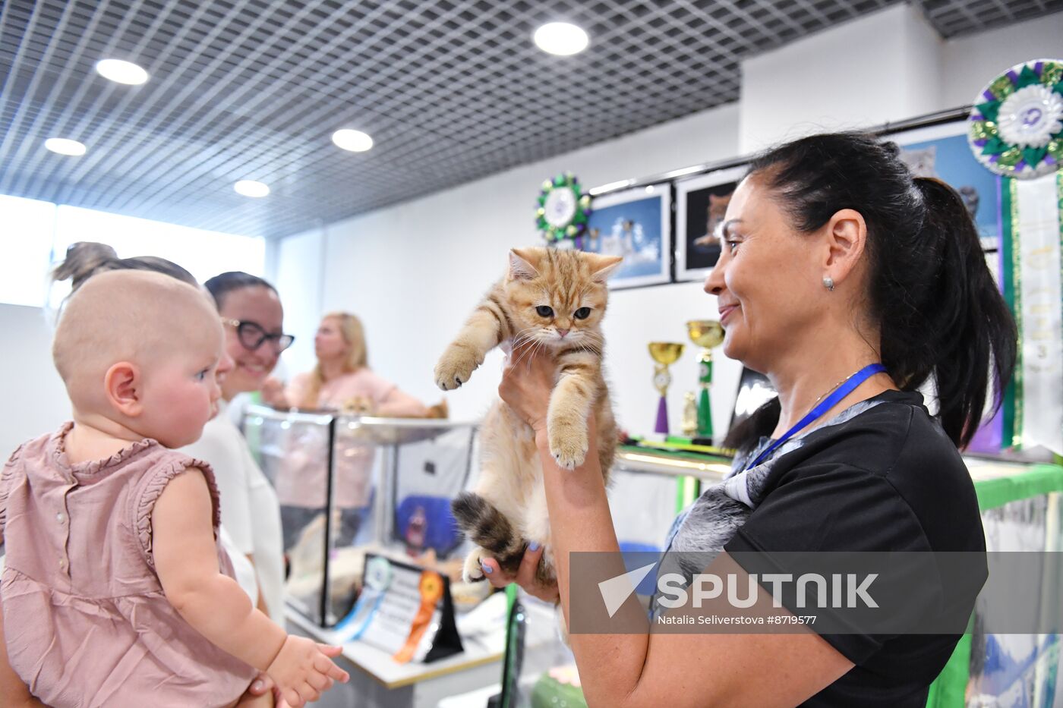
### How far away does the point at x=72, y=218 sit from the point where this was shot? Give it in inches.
It's 38.6 in away.

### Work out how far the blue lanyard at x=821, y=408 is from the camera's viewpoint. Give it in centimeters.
Close to 87.6 cm.

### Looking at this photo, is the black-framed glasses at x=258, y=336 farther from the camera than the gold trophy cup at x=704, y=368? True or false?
false

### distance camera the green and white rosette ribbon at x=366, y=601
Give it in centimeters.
Around 184.8 cm.

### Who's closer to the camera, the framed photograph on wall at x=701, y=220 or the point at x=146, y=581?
Should be the point at x=146, y=581.

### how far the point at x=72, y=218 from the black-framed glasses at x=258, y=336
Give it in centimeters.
roughly 46.8 cm

